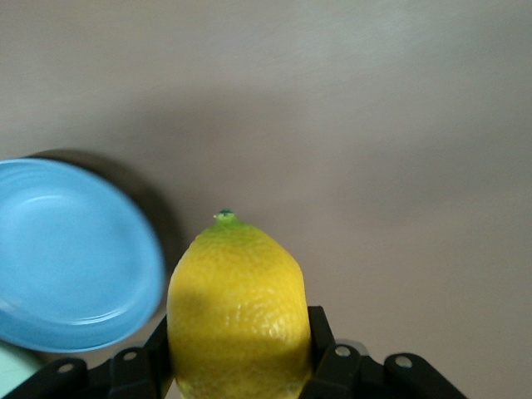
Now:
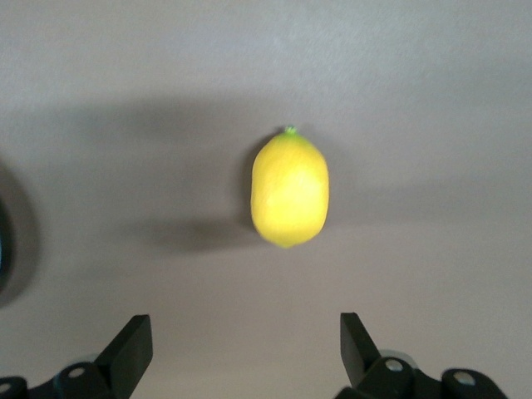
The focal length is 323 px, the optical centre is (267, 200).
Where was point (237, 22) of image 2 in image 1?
[369, 35]
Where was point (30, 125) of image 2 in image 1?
[183, 150]
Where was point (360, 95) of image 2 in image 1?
[482, 86]
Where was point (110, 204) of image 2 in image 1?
[253, 214]
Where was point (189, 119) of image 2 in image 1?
[324, 128]
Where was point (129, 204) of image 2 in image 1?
[269, 212]
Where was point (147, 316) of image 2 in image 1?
on the gripper
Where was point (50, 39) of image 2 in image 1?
[202, 72]
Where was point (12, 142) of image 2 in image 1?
[168, 167]
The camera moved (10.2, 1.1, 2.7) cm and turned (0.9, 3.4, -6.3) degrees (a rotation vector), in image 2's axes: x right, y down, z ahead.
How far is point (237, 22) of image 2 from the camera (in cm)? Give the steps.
Same point in image 1: (369, 35)
Lens distortion: small
With the camera's turn undone = (369, 35) rotated by (-0.9, -3.4, 6.3) degrees = (364, 55)
Parallax in x = 364 - 237 = 127 px
Pixels from centre = 364 - 267 = 97 px
Depth = (focal length × move right - pixels from centre × move ahead) / parallax = (323 × 10.2 - 97 × 2.7) / 127 = (3294.6 - 261.9) / 127 = 3032.7 / 127 = 23.9 cm
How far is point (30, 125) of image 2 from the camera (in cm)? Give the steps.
Same point in image 1: (183, 150)
Lens distortion: small
With the camera's turn undone = (183, 150) rotated by (-0.9, -3.4, 6.3) degrees = (168, 144)
Parallax in x = 168 - 30 = 138 px
Pixels from centre = 168 - 267 = -99 px
Depth = (focal length × move right - pixels from centre × move ahead) / parallax = (323 × 10.2 - (-99) × 2.7) / 138 = (3294.6 - (-267.3)) / 138 = 3561.9 / 138 = 25.8 cm
